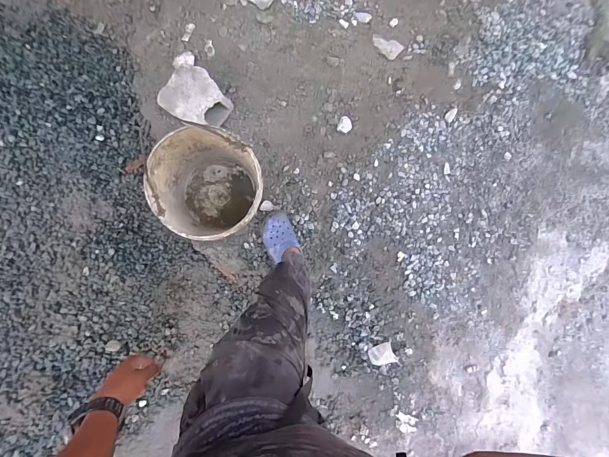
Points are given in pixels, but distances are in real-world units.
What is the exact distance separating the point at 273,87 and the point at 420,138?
0.589 meters

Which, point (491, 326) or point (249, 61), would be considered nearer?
point (249, 61)

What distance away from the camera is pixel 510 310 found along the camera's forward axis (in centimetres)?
128.8

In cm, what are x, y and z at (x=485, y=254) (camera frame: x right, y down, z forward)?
(72.1, 10.5, 129.7)

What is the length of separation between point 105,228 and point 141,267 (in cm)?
18.3

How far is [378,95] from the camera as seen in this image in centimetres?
122.6

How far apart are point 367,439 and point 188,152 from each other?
1.233 metres

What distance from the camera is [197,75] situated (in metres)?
1.045

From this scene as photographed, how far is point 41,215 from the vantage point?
1137mm

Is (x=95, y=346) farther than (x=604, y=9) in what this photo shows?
No

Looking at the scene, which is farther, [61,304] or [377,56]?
[377,56]

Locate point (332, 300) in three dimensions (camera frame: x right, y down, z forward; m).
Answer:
(0.111, 0.289, 1.298)

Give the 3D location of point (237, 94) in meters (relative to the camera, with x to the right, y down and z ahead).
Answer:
(-0.242, -0.483, 1.167)

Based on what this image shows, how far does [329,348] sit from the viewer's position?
130.9 cm

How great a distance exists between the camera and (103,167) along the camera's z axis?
117.7 cm

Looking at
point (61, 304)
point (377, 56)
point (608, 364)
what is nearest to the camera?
point (61, 304)

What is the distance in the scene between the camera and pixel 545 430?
4.089 feet

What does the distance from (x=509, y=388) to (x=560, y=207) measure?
73.4cm

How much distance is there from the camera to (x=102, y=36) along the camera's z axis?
51.04 inches

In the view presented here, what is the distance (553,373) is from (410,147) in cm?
106.2

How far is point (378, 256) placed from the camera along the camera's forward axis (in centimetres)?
126.7

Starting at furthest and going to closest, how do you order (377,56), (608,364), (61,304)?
(608,364)
(377,56)
(61,304)

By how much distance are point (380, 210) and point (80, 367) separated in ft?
3.876
